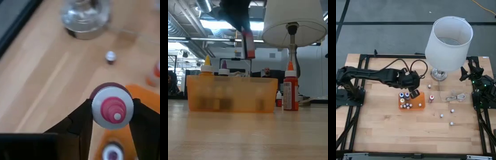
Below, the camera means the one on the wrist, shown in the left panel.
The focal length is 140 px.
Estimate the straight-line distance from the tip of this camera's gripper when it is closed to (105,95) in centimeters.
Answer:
2.3

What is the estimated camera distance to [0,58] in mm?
411

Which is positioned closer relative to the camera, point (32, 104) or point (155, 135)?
point (155, 135)

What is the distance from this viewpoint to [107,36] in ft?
1.197

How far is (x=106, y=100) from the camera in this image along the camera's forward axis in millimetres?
87

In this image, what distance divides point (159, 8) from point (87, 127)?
40.3cm

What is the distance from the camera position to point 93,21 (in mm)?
345

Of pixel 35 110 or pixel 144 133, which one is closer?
pixel 144 133

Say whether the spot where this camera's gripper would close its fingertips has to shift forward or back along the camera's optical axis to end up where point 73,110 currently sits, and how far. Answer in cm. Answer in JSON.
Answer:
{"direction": "forward", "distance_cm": 22.7}

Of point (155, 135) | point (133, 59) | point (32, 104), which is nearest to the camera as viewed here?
point (155, 135)

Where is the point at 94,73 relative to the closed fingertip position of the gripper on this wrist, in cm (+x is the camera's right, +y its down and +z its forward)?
(1.3, -3.5, 23.9)

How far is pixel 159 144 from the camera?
0.057 m

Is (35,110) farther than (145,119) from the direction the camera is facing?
Yes

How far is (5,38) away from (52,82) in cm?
18.1

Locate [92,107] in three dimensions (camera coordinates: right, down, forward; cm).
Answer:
(0.8, 1.8, 9.1)

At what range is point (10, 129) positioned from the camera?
0.356m

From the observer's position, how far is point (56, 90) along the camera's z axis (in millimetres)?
357

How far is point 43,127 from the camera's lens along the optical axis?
13.37 inches

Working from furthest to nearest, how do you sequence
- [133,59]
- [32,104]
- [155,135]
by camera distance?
1. [32,104]
2. [133,59]
3. [155,135]

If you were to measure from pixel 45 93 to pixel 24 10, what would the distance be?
245mm

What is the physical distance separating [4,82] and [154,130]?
400 mm

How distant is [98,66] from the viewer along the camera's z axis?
1.144 ft

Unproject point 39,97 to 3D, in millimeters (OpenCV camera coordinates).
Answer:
(-95, 42, 361)

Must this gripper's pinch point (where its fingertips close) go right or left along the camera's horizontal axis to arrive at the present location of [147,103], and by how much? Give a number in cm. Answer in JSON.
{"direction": "right", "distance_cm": 12.4}

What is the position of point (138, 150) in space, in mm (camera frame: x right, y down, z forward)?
(34, 41, 79)

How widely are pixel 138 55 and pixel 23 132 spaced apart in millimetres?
325

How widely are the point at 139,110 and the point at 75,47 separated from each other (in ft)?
1.038
